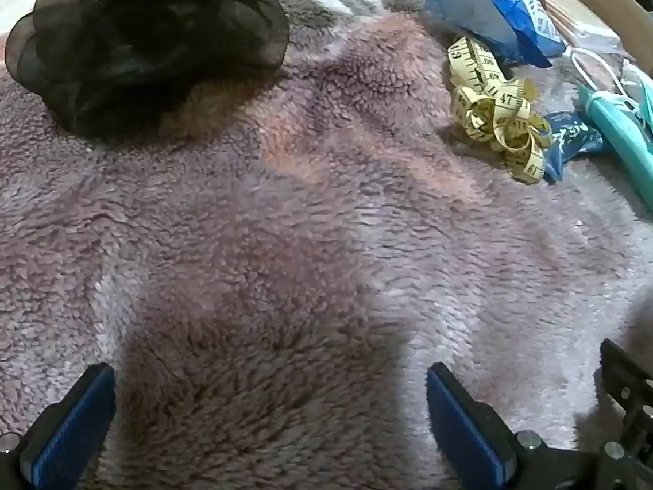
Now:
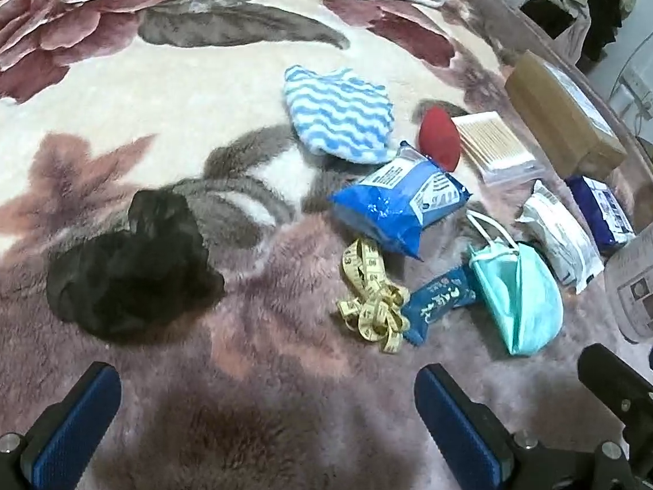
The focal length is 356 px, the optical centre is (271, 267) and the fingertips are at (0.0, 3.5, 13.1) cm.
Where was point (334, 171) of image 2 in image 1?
out of view
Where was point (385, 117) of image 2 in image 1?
out of view
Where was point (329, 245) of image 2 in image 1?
[424, 45]
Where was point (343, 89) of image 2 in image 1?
out of view
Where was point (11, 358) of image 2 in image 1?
out of view
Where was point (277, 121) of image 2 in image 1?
out of view
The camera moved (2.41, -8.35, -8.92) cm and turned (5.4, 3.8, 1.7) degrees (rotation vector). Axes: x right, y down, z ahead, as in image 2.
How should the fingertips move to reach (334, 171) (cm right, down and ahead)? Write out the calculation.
Same point in image 1: out of view, so can't triangulate
Estimated depth: about 25.9 cm
Right of the camera: about 4.8 cm
Down from the camera: about -7.3 cm
Offset = (right, down, depth) - fingertips = (4.8, -7.3, 25.9) - (0.0, 3.5, 13.1) = (4.8, -10.8, 12.8) cm
If I closed now, would that point be between the fingertips? no
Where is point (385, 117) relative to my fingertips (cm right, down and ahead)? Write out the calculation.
Same point in image 1: out of view, so can't triangulate
Estimated depth: about 26.2 cm
Right of the camera: about 9.3 cm
Down from the camera: about -12.3 cm
Offset = (right, down, depth) - fingertips = (9.3, -12.3, 26.2) - (0.0, 3.5, 13.1) = (9.3, -15.8, 13.1) cm
If I closed now, would that point be between the fingertips? no
